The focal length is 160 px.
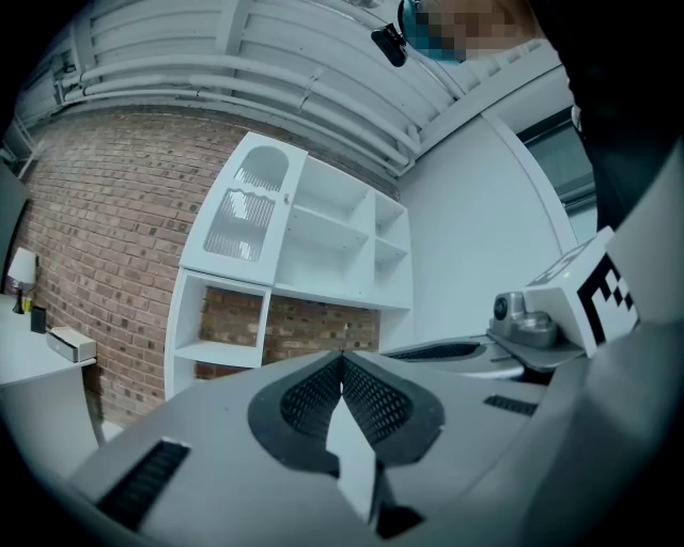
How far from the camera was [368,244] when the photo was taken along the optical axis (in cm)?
77.5

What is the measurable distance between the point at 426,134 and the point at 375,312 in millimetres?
1645

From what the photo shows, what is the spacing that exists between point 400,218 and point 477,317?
2.593 ft

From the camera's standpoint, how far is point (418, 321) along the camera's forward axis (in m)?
1.113

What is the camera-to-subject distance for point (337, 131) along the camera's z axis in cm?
105.1

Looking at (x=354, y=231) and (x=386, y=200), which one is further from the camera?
(x=386, y=200)

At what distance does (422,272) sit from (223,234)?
124.8 centimetres

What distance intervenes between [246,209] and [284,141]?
939 mm

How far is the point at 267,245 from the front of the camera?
1.642 ft

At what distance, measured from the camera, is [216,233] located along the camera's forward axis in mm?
433

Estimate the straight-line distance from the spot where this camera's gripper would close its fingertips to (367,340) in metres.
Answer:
0.980

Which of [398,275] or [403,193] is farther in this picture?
[403,193]

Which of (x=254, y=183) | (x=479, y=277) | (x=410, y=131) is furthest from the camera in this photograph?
(x=410, y=131)

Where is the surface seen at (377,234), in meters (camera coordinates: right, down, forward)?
(0.267, -0.274, 1.142)

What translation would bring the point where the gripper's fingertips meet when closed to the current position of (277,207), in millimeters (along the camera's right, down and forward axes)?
(-241, -288, 433)

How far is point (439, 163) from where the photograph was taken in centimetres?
113.2

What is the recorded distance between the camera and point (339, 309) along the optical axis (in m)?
0.948

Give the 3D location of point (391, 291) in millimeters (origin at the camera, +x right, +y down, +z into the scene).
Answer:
(305, 116, 942)

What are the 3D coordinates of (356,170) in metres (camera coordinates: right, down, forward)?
(0.137, -0.911, 1.299)

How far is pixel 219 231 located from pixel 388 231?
3.203ft

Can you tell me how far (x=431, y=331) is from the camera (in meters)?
1.006

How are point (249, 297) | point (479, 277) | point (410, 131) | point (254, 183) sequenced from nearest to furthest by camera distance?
point (254, 183) → point (249, 297) → point (479, 277) → point (410, 131)

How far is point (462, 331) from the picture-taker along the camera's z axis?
0.828 meters

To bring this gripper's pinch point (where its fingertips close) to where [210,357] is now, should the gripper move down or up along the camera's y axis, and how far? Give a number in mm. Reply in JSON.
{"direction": "down", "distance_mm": 200}

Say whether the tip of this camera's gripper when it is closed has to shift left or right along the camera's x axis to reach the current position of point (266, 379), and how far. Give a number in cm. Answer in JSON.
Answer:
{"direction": "left", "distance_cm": 4.5}

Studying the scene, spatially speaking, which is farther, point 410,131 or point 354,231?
point 410,131

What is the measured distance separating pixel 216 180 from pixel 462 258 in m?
1.355
